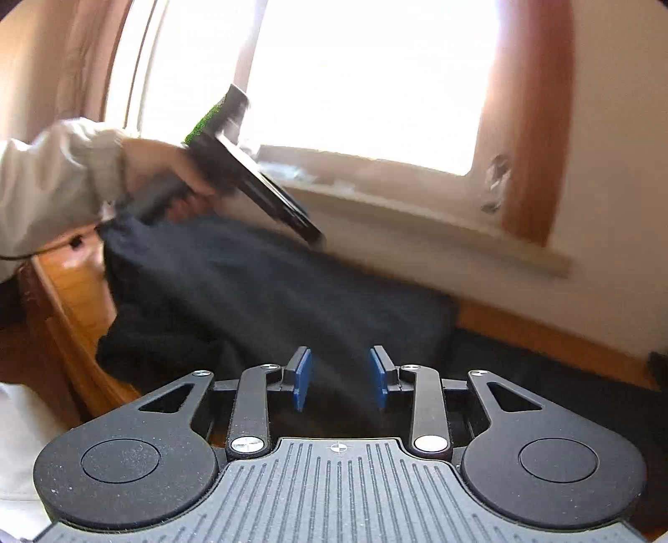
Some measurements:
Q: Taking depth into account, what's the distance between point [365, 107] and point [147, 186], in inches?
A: I'd say 18.0 in.
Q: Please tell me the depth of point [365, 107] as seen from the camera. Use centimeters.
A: It's about 55.0 cm away.
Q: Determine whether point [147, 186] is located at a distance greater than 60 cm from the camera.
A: No.
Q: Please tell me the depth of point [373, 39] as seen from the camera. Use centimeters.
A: I'd estimate 49.1 cm.
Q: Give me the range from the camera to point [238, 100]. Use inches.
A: About 10.1 in from the camera.
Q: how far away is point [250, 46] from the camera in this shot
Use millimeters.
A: Looks like 596 mm.
